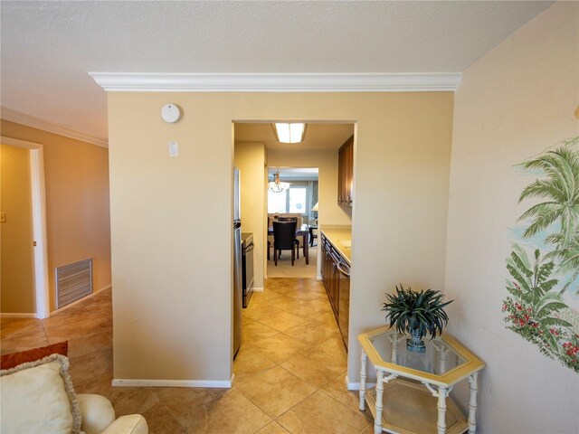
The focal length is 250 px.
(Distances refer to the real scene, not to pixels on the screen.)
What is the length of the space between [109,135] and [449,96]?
96.5 inches

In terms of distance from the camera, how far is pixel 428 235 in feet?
5.97

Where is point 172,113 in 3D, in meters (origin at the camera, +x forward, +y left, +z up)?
(1.75, 0.83, 0.73)

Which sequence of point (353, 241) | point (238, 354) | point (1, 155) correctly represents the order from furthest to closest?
point (1, 155) > point (238, 354) > point (353, 241)

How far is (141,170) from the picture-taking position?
5.93 ft

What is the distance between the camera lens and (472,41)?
1334mm

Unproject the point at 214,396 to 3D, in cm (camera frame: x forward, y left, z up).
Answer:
(183, 55, -132)

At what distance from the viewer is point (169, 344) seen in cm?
190

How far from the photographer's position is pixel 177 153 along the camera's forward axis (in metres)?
1.80

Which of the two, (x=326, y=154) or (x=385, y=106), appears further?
(x=326, y=154)

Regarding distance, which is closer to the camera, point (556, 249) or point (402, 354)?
point (556, 249)

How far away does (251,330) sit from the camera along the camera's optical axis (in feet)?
9.04

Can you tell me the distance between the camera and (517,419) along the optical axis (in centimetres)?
122

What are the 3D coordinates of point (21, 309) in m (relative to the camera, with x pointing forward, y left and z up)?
(2.99, 3.24, -1.12)

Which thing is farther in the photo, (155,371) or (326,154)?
(326,154)

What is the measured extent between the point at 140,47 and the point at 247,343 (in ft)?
8.29

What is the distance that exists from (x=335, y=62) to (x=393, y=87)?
49 centimetres

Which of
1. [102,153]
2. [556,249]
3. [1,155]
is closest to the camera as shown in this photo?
[556,249]

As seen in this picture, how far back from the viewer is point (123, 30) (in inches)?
49.2

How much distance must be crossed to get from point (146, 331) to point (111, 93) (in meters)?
1.77

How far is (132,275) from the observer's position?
1.86 m

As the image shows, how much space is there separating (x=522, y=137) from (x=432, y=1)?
0.77m

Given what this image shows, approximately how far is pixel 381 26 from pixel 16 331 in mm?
4340
